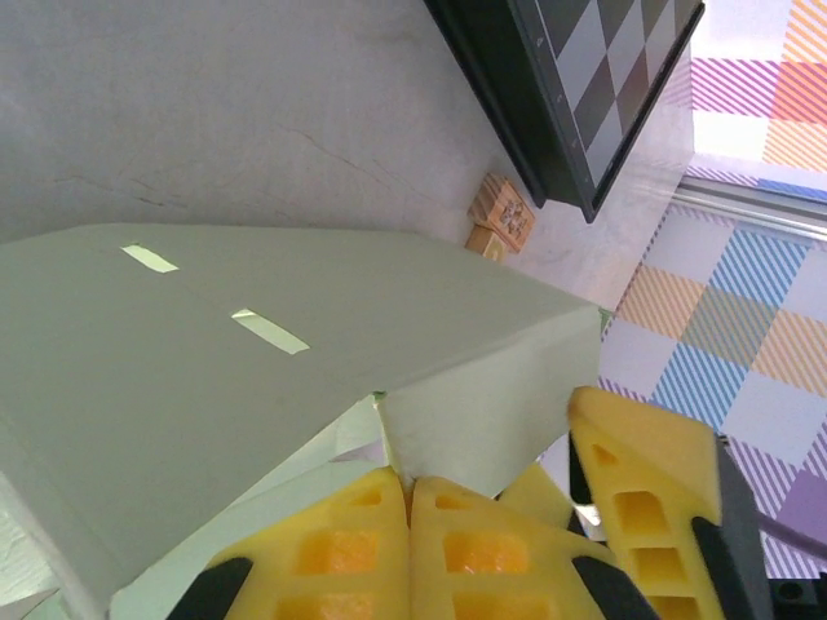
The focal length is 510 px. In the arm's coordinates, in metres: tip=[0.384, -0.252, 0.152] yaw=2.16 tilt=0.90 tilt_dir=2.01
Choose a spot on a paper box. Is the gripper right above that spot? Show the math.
Paper box: at (176, 358)
Going straight down, the gripper lands at: (92, 285)
Offset right in the picture ≈ -0.013 m (measured in the arm's xy plane; from this camera angle, the point appears right of the landing spot)
Offset up in the picture ≈ 0.017 m (measured in the arm's xy plane; from this camera angle, the point appears below the landing spot)
Picture right, in the arm's axes = (cos(yaw), sin(yaw)) = (cos(2.16), sin(2.16)) = (-0.556, 0.831)
Picture up, in the arm's axes = (-sin(yaw), cos(yaw)) = (-0.831, -0.556)
Move = offset right · picture right + offset up · picture up = -0.013 · (-0.556, 0.831) + 0.017 · (-0.831, -0.556) = (-0.007, -0.020) m
New position = tip + move = (0.384, -0.252) + (-0.007, -0.020) = (0.377, -0.272) m
Length of the move = √((-0.007)² + (-0.020)²) = 0.021 m
Lined up (within 0.02 m)? 0.021 ≥ 0.02, so no
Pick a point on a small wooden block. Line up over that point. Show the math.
Small wooden block: at (498, 209)
Going straight down, the gripper lands at: (92, 285)
Offset right in the picture ≈ 0.215 m
Offset up in the picture ≈ -0.036 m (measured in the arm's xy plane; from this camera angle, the point appears above the landing spot)
Picture right, in the arm's axes = (cos(yaw), sin(yaw)) = (cos(2.16), sin(2.16)) = (-0.556, 0.831)
Picture up, in the arm's axes = (-sin(yaw), cos(yaw)) = (-0.831, -0.556)
Move = offset right · picture right + offset up · picture up = 0.215 · (-0.556, 0.831) + (-0.036) · (-0.831, -0.556) = (-0.090, 0.199) m
New position = tip + move = (0.384, -0.252) + (-0.090, 0.199) = (0.294, -0.053) m
Length of the move = √((-0.090)² + 0.199²) = 0.218 m
Lined up to begin with (within 0.02 m)? 0.218 ≥ 0.02, so no
